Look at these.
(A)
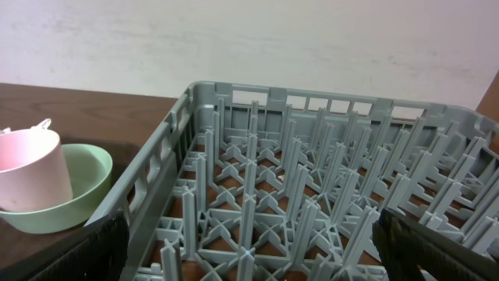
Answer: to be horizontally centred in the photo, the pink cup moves right.
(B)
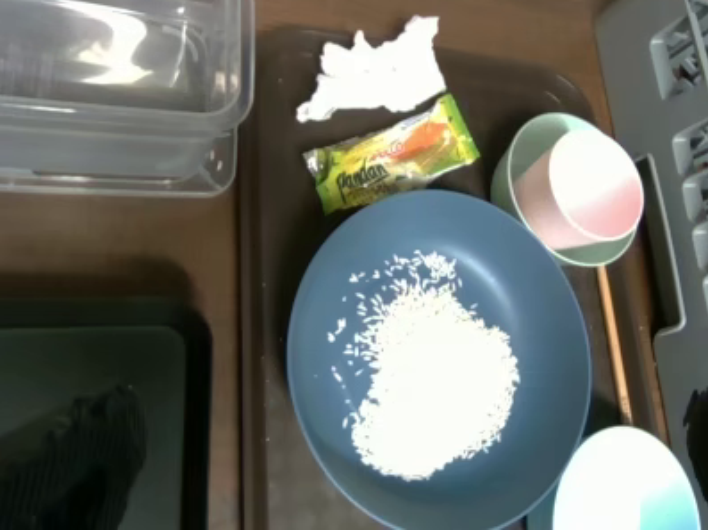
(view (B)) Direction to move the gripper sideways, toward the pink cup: right.
